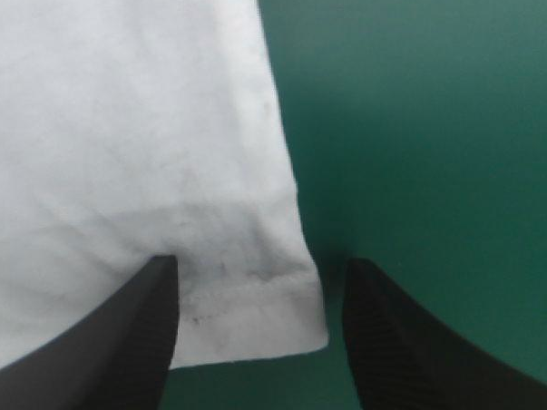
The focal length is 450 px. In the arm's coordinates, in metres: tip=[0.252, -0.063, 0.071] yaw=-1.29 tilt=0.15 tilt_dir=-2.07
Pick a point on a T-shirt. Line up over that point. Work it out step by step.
T-shirt: at (248, 319)
Going straight down, the gripper lands at: (260, 289)
Gap right in the picture ≈ -0.003 m
Gap up in the picture ≈ -0.010 m
Picture right, in the arm's axes = (cos(yaw), sin(yaw)) = (cos(-1.29), sin(-1.29)) = (0.277, -0.961)
Picture up, in the arm's axes = (-sin(yaw), cos(yaw)) = (0.961, 0.277)
Move = gap right × picture right + gap up × picture up = -0.003 × (0.277, -0.961) + (-0.010) × (0.961, 0.277) = (-0.010, 0.000) m
Goal = tip + move = (0.252, -0.063) + (-0.010, 0.000) = (0.242, -0.063) m
Length of the move = √((-0.010)² + 0.000²) = 0.010 m
Lined up to begin with (within 0.02 m)? 0.010 < 0.02, so yes
